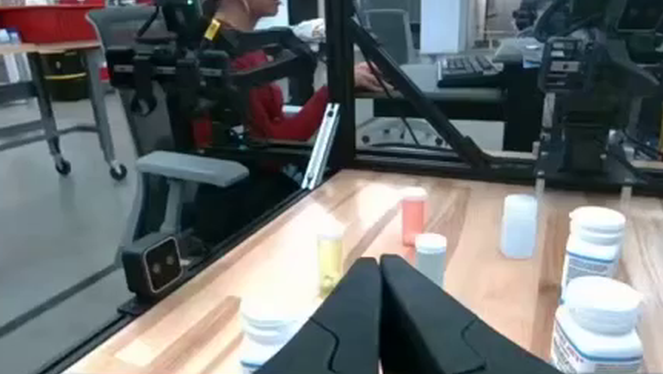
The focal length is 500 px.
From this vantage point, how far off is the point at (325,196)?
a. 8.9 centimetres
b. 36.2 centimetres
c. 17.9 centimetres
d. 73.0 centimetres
d

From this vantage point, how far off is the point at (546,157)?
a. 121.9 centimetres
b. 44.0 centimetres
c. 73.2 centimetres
c

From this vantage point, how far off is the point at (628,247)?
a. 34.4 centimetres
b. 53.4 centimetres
b

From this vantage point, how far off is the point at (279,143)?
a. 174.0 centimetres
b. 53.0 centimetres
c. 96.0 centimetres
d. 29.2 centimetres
c

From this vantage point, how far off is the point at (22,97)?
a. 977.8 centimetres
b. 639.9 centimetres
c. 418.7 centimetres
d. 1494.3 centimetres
c

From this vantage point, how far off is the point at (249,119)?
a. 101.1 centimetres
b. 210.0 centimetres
a

